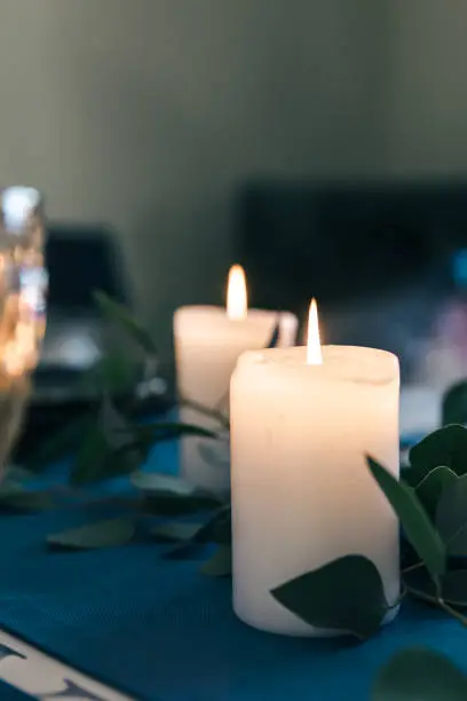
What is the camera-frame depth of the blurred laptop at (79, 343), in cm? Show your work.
Edges: (74, 227), (38, 463)
Real size parallel to the image plane ≈ 20.5 cm
Size in the image = √((74 − 38)² + (463 − 227)²) = 239 px
Focal length ≈ 1730 px
Distance = focal length × real size / size in the image = 1730 × 20.5 / 239 = 148.4 cm
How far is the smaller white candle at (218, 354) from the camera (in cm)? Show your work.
Edges: (266, 310), (189, 482)
Real size parallel to the image plane ≈ 10.2 cm
Size in the image = √((266 − 189)² + (482 − 310)²) = 188 px
Distance = focal length × real size / size in the image = 1730 × 10.2 / 188 = 93.9 cm
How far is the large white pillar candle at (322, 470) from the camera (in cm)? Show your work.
Edges: (314, 301), (314, 637)
Real size parallel to the image plane ≈ 14.3 cm
Size in the image = 637 − 301 = 336 px
Distance = focal length × real size / size in the image = 1730 × 14.3 / 336 = 73.6 cm
